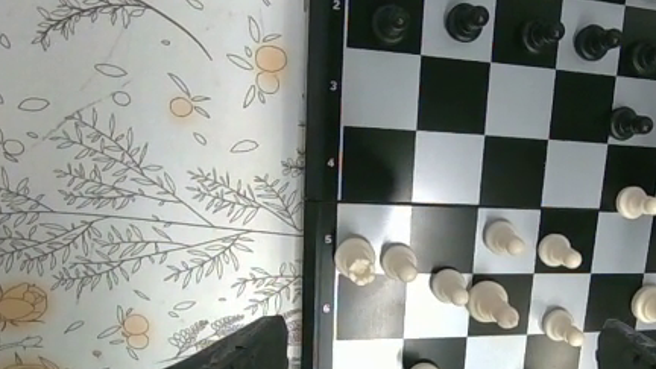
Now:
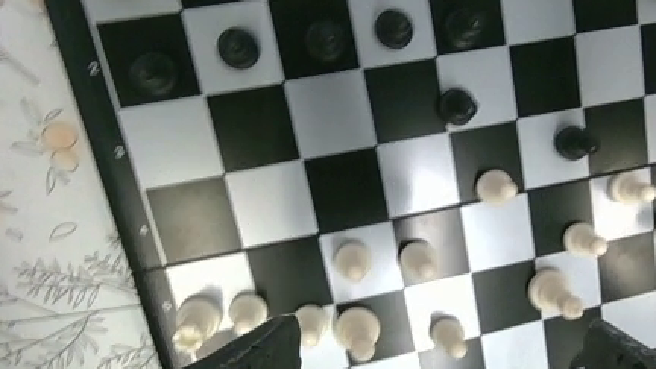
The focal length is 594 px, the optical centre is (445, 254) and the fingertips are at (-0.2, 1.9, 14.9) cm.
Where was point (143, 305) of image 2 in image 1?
[303, 234]
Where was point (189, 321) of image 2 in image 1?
[353, 256]
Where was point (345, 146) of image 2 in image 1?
[523, 133]
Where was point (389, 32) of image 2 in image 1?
[586, 45]
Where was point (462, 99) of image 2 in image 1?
[638, 118]
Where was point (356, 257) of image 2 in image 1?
[502, 235]
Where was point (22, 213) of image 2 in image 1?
[213, 121]
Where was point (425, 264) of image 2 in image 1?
[557, 256]
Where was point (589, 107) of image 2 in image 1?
out of view
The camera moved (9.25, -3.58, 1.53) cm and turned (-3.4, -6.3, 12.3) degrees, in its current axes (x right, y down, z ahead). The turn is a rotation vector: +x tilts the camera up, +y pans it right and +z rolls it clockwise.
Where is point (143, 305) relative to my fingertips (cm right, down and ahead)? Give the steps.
Same point in image 1: (303, 234)
Lens distortion: small
With the camera's turn undone = (303, 234) rotated by (3.4, 6.3, -12.3) degrees = (365, 223)
Shift in x = 365 − 143 = 222 px
Pixels from centre = 365 − 445 = -80 px
Depth = (focal length × move right − pixels from centre × move ahead) ÷ shift = (594 × 9.25 − (-80) × 1.53) ÷ 222 = (5494.5 − (-122.4)) ÷ 222 = 5616.9 ÷ 222 = 25.3 cm
Right of the camera = (x − centre x) × depth ÷ focal length = (143 − 445) × 25.3 ÷ 594 = -12.9 cm
Down from the camera = (y − centre y) × depth ÷ focal length = (305 − 254) × 25.3 ÷ 594 = 2.2 cm
Offset = (right, down, depth) − fingertips = (-12.9, 2.2, 25.3) − (-0.2, 1.9, 14.9) = (-12.7, 0.3, 10.4) cm
Between the fingers? no
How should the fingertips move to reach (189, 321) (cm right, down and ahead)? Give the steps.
Same point in image 1: (353, 256)
Lens distortion: small
With the camera's turn undone = (353, 256) rotated by (3.4, 6.3, -12.3) degrees = (417, 234)
Shift in x = 417 − 189 = 228 px
Pixels from centre = 417 − 445 = -28 px
Depth = (focal length × move right − pixels from centre × move ahead) ÷ shift = (594 × 9.25 − (-28) × 1.53) ÷ 228 = (5494.5 − (-42.84)) ÷ 228 = 5537.34 ÷ 228 = 24.3 cm
Right of the camera = (x − centre x) × depth ÷ focal length = (189 − 445) × 24.3 ÷ 594 = -10.5 cm
Down from the camera = (y − centre y) × depth ÷ focal length = (321 − 254) × 24.3 ÷ 594 = 2.7 cm
Offset = (right, down, depth) − fingertips = (-10.5, 2.7, 24.3) − (-0.2, 1.9, 14.9) = (-10.3, 0.8, 9.4) cm
Between the fingers? no
